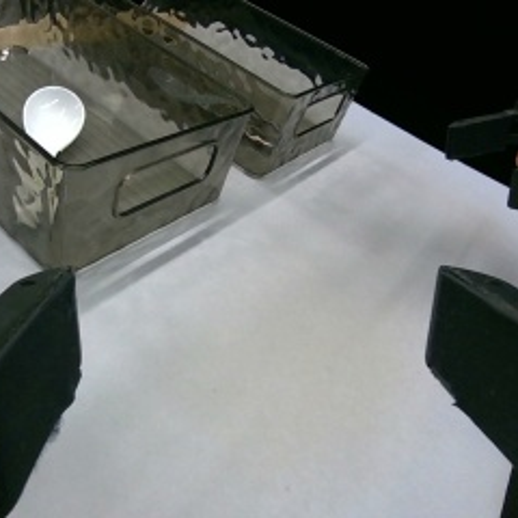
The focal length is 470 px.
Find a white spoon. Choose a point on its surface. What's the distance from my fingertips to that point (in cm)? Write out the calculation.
Where the fingertips would meet: pixel (257, 290), depth ≈ 11.4 cm
White spoon: pixel (55, 106), depth ≈ 34.1 cm
Forward = object depth - fingertip depth = 34.1 - 11.4 = 22.7 cm
Right of the fingertips ≈ -12.9 cm
Down from the fingertips ≈ -11.9 cm
Total distance = sqrt(forward^2 + right^2 + down^2) = sqrt(22.7^2 + (-12.9)^2 + (-11.9)^2) = 28.7 cm
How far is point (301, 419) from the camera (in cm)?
24.0
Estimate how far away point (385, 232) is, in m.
0.388
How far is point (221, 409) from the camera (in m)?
0.231
